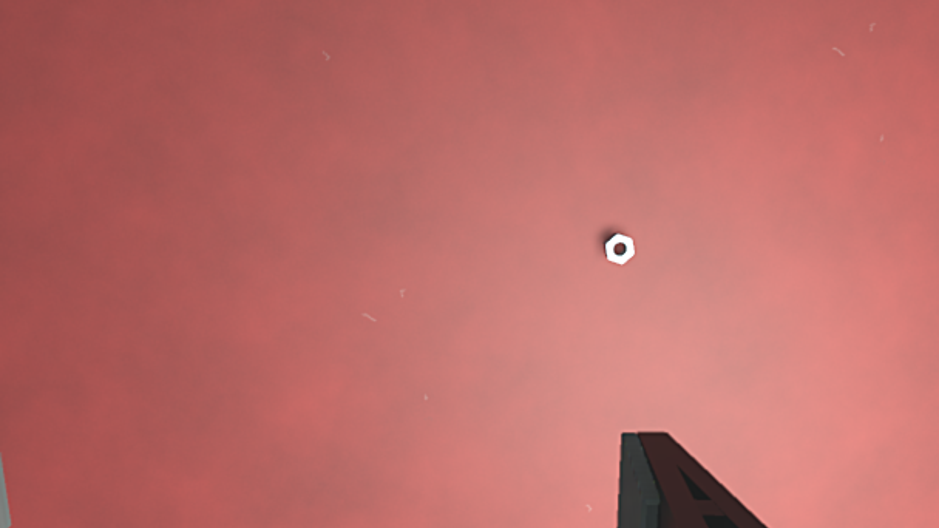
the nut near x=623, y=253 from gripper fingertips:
29.6 cm
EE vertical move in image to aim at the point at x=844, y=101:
up
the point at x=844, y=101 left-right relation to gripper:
right
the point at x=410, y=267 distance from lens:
38.4 cm
